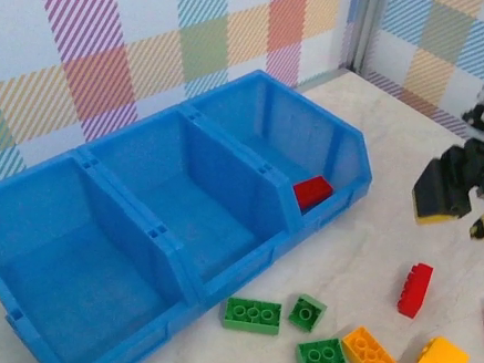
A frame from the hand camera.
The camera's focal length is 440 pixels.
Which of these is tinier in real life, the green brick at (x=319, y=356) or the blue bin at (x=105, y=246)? The green brick
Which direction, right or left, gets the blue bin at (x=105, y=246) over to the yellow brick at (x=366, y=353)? Right
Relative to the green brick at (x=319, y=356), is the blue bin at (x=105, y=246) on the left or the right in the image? Left
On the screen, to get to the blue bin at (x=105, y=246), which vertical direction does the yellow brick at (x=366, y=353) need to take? Up
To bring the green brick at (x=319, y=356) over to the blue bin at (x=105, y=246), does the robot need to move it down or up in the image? Up
